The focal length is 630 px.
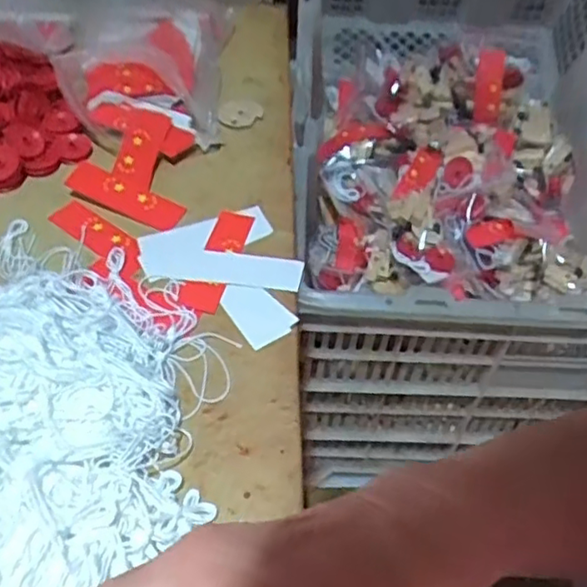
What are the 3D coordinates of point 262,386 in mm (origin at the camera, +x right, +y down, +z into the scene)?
(-18, 55, 368)

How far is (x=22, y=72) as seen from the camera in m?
0.512

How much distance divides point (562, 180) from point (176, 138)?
1.401 feet

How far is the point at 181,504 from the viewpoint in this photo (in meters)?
0.320

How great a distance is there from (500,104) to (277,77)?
23.2cm

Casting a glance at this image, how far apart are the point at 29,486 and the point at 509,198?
51.3 centimetres

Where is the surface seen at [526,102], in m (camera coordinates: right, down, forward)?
(0.240, -0.196, 0.645)

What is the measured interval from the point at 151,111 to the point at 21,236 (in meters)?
0.141

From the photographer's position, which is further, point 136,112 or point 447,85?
point 447,85

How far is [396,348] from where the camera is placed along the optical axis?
583 mm

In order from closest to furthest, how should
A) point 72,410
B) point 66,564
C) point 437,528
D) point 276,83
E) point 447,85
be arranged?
point 437,528
point 66,564
point 72,410
point 276,83
point 447,85

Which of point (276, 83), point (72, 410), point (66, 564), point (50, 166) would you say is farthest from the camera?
point (276, 83)

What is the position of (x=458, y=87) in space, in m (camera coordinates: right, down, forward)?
(0.166, -0.207, 0.632)

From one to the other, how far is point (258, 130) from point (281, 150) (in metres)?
0.027

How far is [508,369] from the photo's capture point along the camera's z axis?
0.601 meters

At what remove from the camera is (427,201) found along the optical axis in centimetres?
62.5

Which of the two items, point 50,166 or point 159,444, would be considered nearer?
point 159,444

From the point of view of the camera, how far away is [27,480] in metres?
0.295

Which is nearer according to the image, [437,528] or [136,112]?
[437,528]

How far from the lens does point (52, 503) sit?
0.953ft

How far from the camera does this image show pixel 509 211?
62.4 centimetres

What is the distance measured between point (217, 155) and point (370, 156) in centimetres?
22.0

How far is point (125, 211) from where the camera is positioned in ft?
1.486
